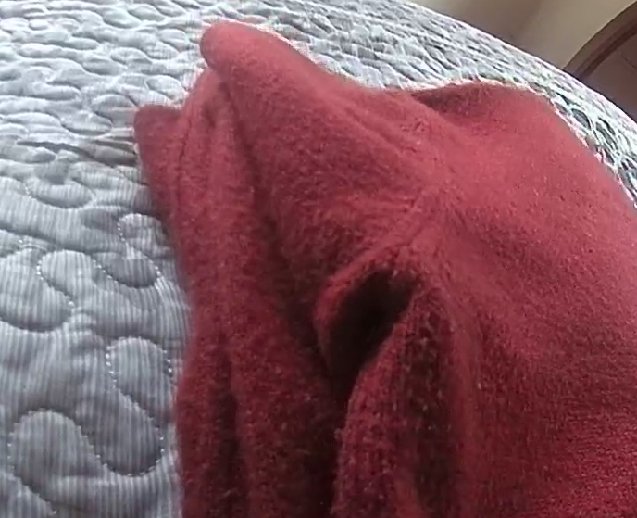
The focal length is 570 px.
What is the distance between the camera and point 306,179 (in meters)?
0.143

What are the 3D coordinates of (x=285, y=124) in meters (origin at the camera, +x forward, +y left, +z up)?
(0.155, 0.008, 0.037)

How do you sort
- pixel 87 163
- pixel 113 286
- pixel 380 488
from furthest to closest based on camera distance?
pixel 87 163, pixel 113 286, pixel 380 488

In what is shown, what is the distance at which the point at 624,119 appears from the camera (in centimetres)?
57.7

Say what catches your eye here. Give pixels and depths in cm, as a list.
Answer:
- red garment [492,360]: 12.9 cm

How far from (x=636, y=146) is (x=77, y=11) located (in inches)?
20.86

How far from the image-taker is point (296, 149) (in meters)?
0.149

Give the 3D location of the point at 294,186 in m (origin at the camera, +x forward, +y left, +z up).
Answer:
(0.142, 0.006, 0.018)

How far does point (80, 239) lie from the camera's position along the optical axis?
0.598 ft

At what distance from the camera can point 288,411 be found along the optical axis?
0.112 metres

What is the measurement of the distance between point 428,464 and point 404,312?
3.0 cm

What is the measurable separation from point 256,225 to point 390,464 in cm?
6.9

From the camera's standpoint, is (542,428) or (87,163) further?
(87,163)

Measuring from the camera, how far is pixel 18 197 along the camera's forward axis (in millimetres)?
187

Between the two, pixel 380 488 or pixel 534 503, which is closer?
pixel 380 488

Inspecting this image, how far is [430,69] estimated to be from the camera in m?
0.419

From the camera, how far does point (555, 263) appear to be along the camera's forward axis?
16.3 centimetres
